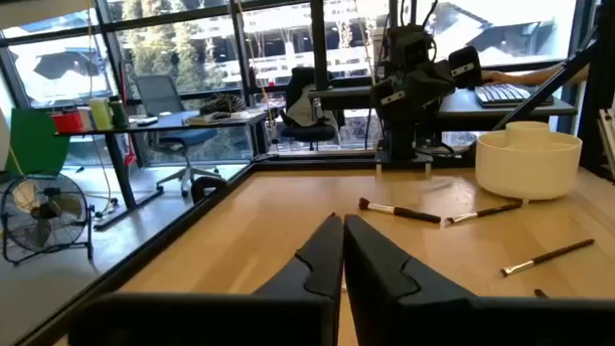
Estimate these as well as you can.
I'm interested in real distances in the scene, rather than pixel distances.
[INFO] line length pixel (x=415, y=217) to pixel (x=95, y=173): 4.327 m
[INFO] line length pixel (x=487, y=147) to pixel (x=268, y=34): 3.209 m
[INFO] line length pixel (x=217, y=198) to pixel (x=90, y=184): 3.616 m
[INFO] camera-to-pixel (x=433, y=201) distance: 0.563 m
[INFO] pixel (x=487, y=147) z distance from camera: 0.532 m
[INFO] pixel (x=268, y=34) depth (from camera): 3.347 m
